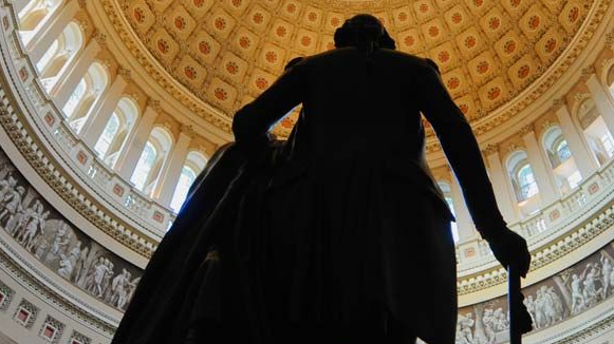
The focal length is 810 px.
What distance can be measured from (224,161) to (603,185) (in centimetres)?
1778

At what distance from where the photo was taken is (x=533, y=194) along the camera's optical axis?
912 inches

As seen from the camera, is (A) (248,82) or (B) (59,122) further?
(A) (248,82)

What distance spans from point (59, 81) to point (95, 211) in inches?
169

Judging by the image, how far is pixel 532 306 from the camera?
1922cm

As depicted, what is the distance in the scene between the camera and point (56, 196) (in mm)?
18693

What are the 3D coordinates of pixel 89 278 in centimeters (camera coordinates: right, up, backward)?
(-489, -236, -1880)

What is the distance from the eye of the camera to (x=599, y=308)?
17.5 meters

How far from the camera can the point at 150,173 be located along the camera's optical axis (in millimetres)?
24016

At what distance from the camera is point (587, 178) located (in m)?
20.7

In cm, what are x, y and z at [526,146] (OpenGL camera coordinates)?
(684, 82, -2493)

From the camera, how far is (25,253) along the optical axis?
17306 millimetres

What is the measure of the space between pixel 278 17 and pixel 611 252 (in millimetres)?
15741

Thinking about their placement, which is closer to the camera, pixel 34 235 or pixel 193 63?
pixel 34 235

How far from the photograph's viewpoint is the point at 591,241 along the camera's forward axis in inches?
744

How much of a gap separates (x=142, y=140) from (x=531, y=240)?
11.5 metres

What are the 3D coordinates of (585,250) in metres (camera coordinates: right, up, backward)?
(6.53, -1.82, -18.87)

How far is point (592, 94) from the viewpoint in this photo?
77.1 feet

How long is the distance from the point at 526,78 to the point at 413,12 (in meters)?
5.35

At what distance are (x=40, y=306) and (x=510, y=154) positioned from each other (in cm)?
1484
